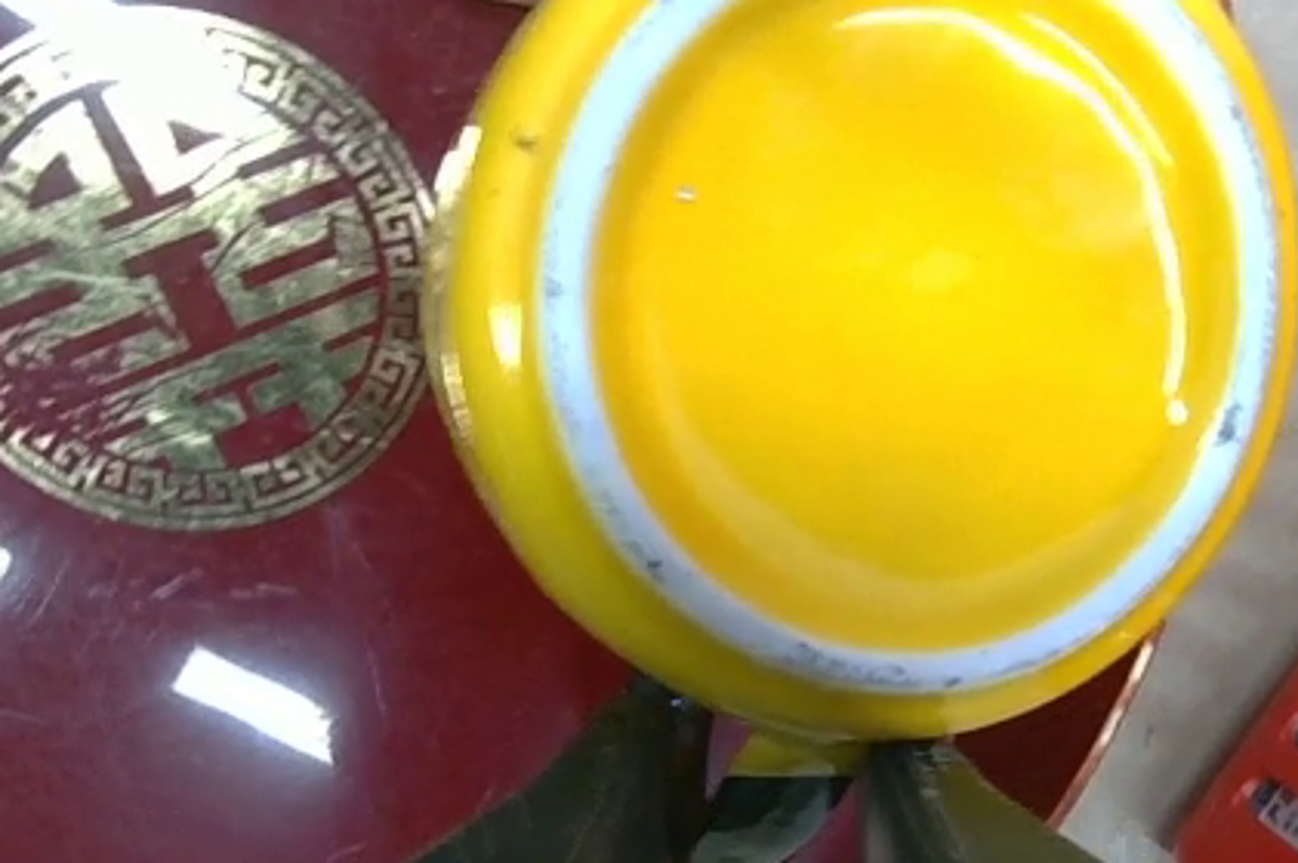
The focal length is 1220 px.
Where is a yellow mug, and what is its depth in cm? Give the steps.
Location: (858, 309)
Edges: (540, 6), (1206, 555)
Size in pixels = √((1206 − 540)² + (555 − 6)²) = 863 px
Actual size ≈ 7.6 cm
Distance from the camera = focal length × actual size / size in pixels = 1220 × 7.6 / 863 = 10.7 cm
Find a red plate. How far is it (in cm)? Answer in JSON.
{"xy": [44, 688], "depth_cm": 17.3}
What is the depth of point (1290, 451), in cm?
22.0
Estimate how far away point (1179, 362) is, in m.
0.11
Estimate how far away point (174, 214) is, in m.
0.17
